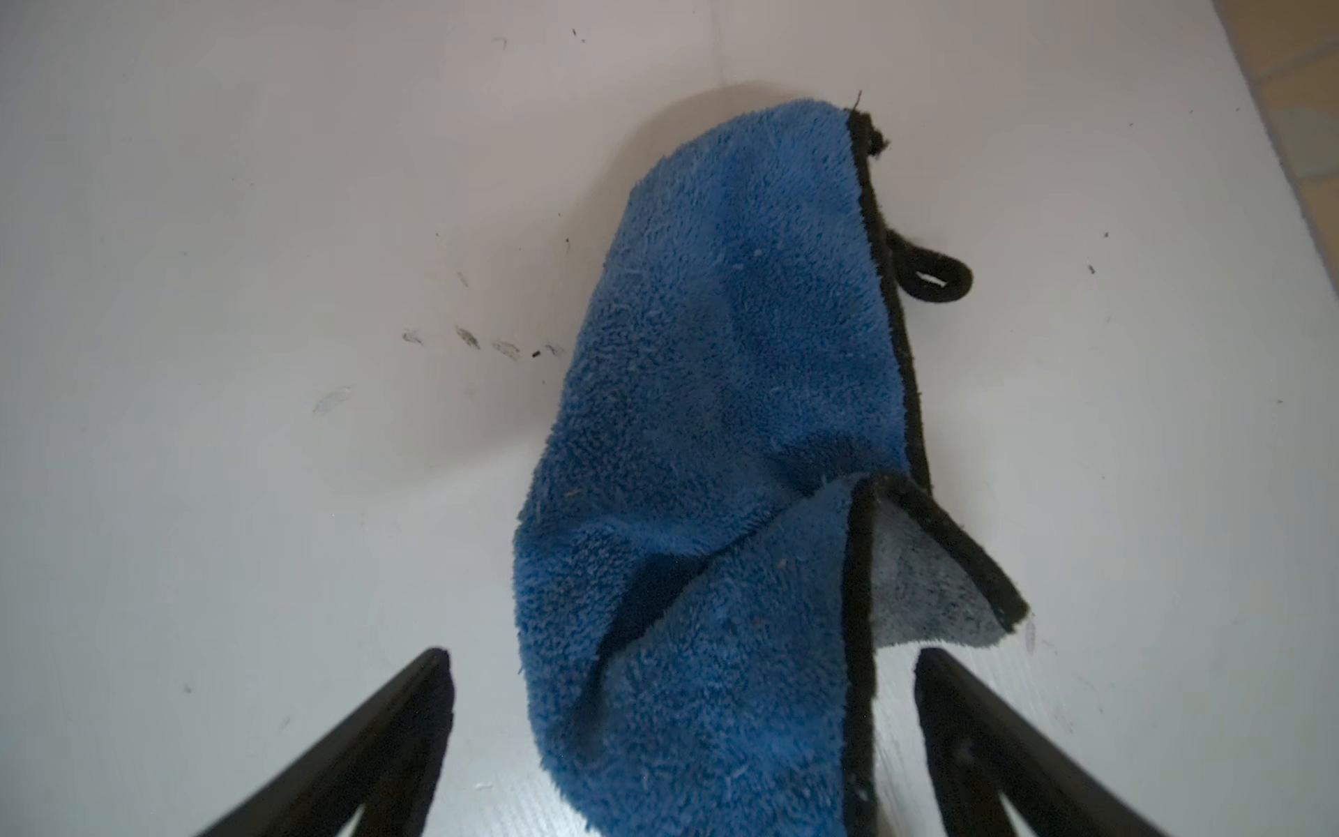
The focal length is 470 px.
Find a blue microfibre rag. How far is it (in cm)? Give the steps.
Pixel: (736, 538)
Edge pixels: (522, 512), (924, 455)
Span in the image = sqrt((924 - 522)^2 + (512 - 455)^2) = 406 px
True span ≈ 12.5 cm
Distance from the camera = focal length * true span / span in the image = 470 * 12.5 / 406 = 14.5 cm
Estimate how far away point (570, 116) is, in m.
0.18
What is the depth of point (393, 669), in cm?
16.5
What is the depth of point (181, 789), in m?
0.16
